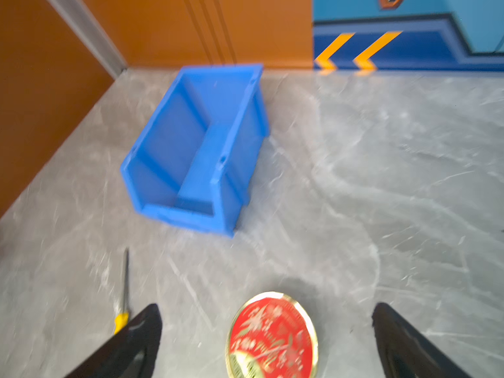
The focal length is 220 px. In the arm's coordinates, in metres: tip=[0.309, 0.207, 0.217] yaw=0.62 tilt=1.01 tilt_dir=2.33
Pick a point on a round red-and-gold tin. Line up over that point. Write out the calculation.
Round red-and-gold tin: pixel (271, 357)
Where the gripper would land: (300, 322)
Gap right in the picture ≈ -0.033 m
Gap up in the picture ≈ -0.029 m
Picture right, in the arm's axes = (cos(yaw), sin(yaw)) = (cos(0.62), sin(0.62)) = (0.814, 0.581)
Picture up, in the arm's axes = (-sin(yaw), cos(yaw)) = (-0.581, 0.814)
Move = gap right × picture right + gap up × picture up = -0.033 × (0.814, 0.581) + (-0.029) × (-0.581, 0.814) = (-0.010, -0.043) m
Goal = tip + move = (0.309, 0.207) + (-0.010, -0.043) = (0.299, 0.164) m
Distance to move = √((-0.010)² + (-0.043)²) = 0.044 m
Already lined up (within 0.02 m)? 0.044 ≥ 0.02, so no
